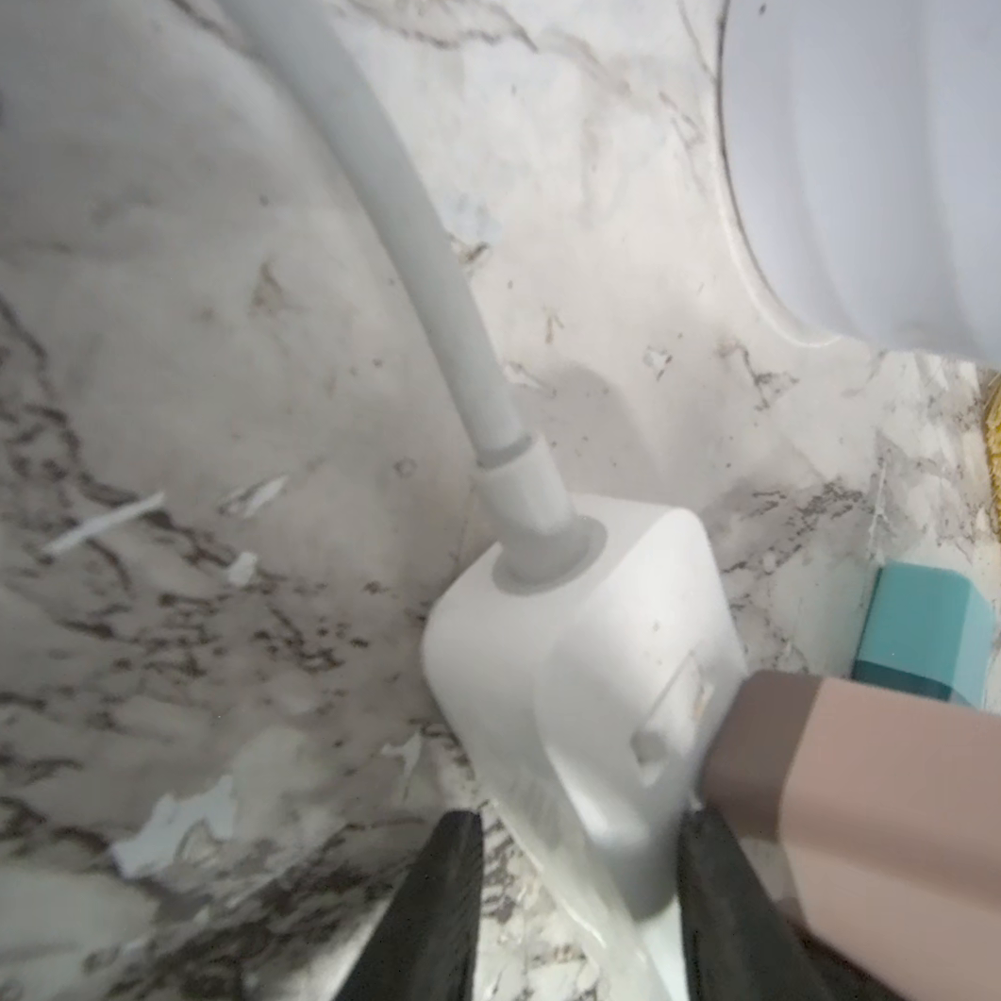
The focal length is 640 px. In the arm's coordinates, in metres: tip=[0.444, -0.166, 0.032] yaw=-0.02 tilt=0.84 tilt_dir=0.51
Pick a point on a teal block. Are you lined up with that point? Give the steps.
Teal block: pixel (925, 642)
Going straight down, the gripper lands at: (573, 836)
Gap right in the image ≈ 0.137 m
Gap up in the image ≈ -0.002 m
Image right, in the arm's axes = (cos(yaw), sin(yaw)) = (cos(-0.02), sin(-0.02)) = (1.000, -0.020)
Image up, in the arm's axes = (-sin(yaw), cos(yaw)) = (0.020, 1.000)
Move = gap right × image right + gap up × image up = 0.137 × (1.000, -0.020) + (-0.002) × (0.020, 1.000) = (0.137, -0.005) m
Goal = tip + move = (0.444, -0.166) + (0.137, -0.005) = (0.581, -0.171) m
Length of the move = √(0.137² + (-0.005)²) = 0.137 m
Lined up (within 0.02 m)? 0.137 ≥ 0.02, so no
